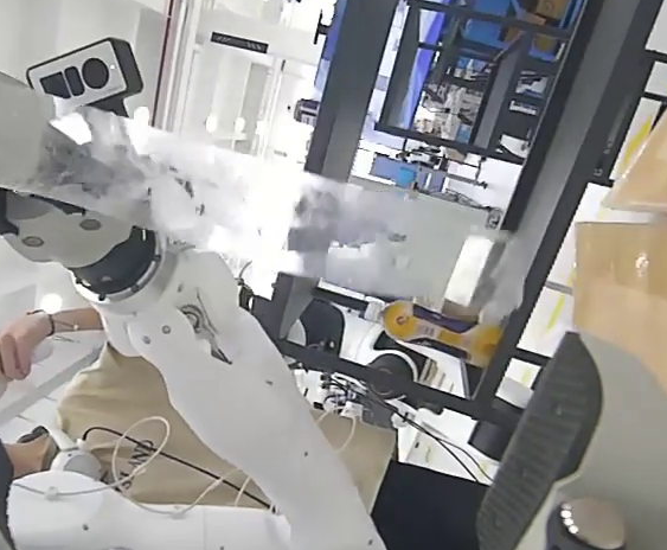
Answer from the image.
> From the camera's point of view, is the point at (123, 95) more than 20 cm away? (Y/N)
Y.
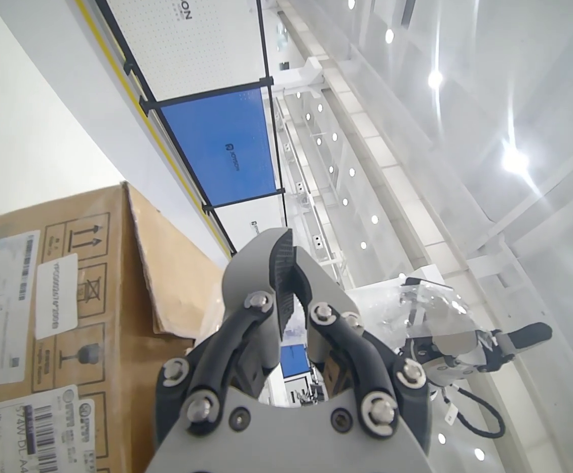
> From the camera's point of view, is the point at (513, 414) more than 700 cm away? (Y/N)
N.
